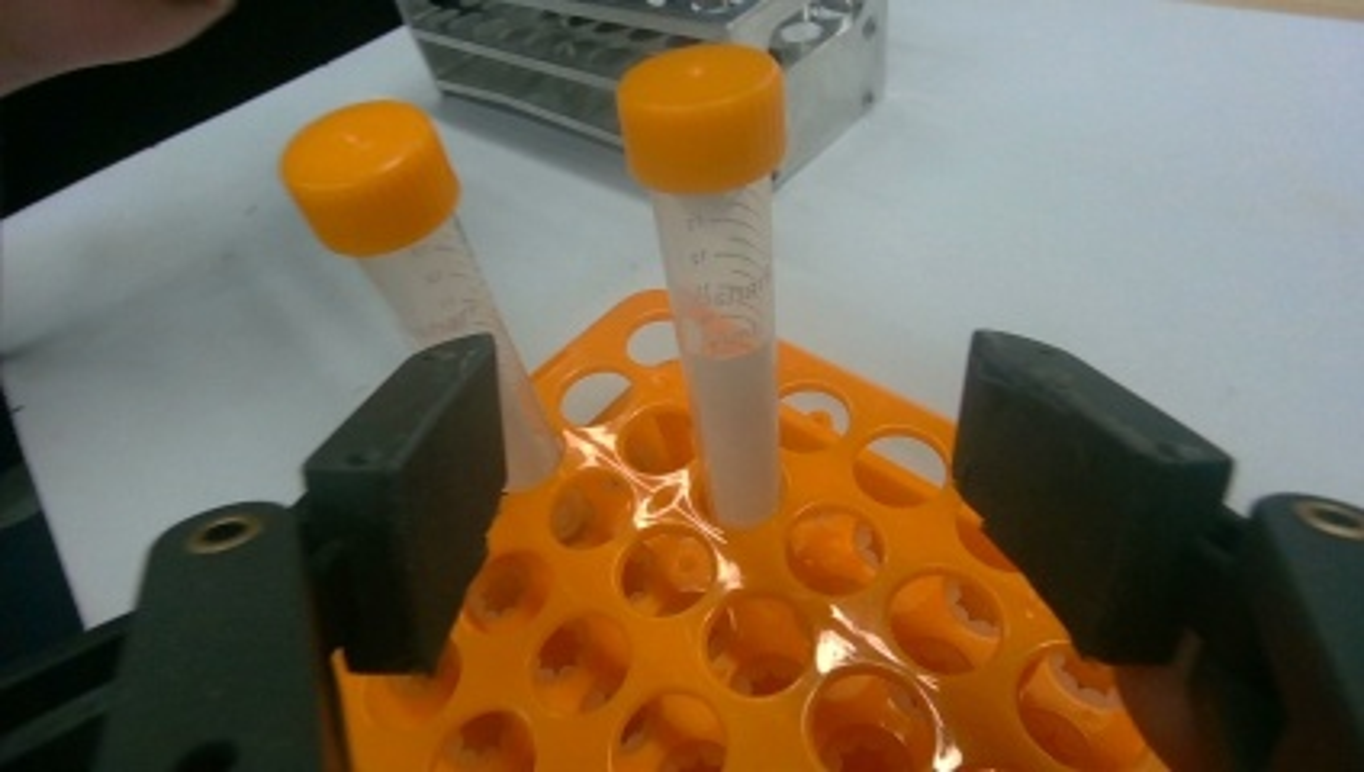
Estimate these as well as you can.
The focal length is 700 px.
(1) What's the z-distance of the orange screw cap at pixel x=368, y=172 from the camera?
Solution: 0.087 m
(2) Hey, how wide's the orange screw cap at pixel x=368, y=172?
Solution: 0.019 m
(3) Need depth of the orange-capped tube at pixel x=702, y=104 from the camera.
Solution: 0.081 m
